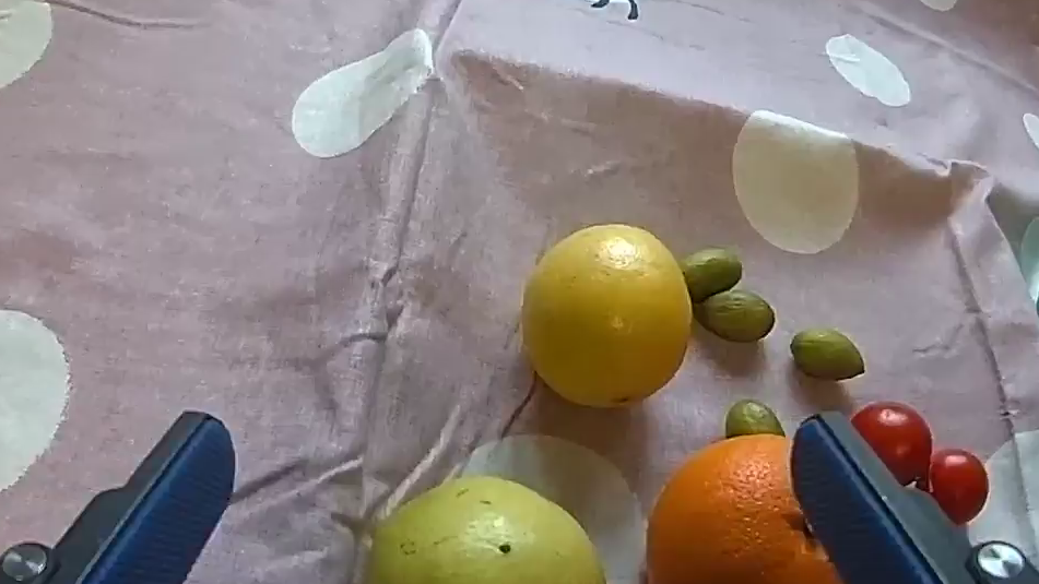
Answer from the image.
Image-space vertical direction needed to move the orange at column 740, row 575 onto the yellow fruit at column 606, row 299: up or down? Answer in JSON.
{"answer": "up"}
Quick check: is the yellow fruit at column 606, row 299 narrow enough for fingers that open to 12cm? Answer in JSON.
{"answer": true}
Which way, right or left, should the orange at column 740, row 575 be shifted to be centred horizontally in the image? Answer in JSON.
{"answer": "left"}
